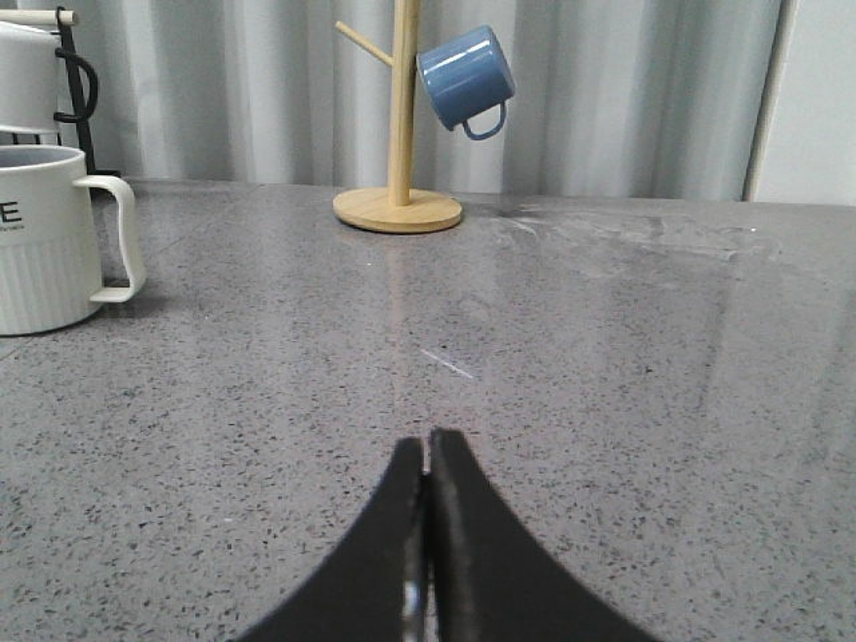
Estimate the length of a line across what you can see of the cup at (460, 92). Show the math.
Actual size ~ 7.1 cm
Opposite edges: (432, 105), (508, 71)
Size in the image = sqrt((508 - 432)**2 + (105 - 71)**2) = 83 px
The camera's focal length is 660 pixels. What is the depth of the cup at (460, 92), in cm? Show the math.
Distance from the camera = focal length * actual size / size in the image = 660 * 7.1 / 83 = 56.5 cm
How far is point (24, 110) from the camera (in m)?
0.58
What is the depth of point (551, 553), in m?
0.23
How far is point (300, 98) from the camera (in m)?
0.76
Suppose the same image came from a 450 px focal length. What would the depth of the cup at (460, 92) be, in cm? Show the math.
Distance from the camera = focal length * actual size / size in the image = 450 * 7.1 / 83 = 38.5 cm
